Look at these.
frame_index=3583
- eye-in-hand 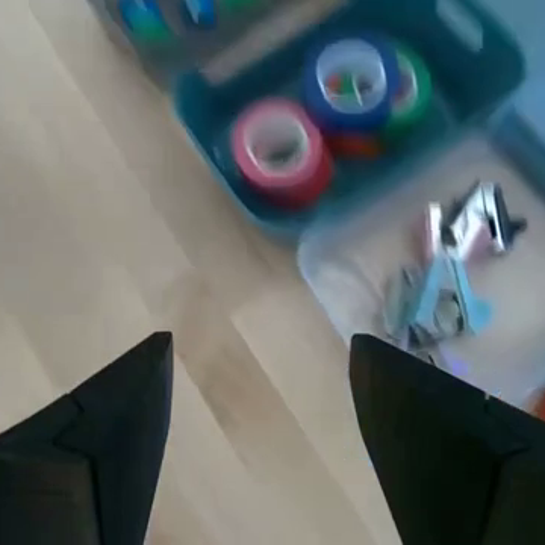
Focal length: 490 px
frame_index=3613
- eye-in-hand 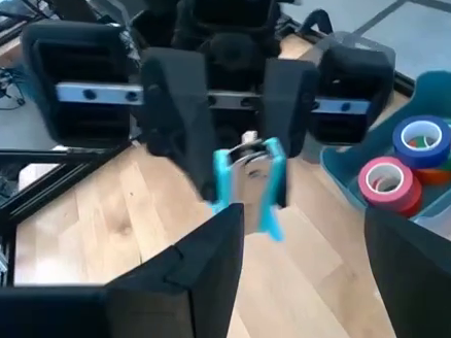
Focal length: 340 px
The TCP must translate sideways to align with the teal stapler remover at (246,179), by 0.8 inches to the left.
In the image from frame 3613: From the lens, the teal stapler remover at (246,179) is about 4.6 inches away.
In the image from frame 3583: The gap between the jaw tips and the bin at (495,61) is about 12.3 inches.
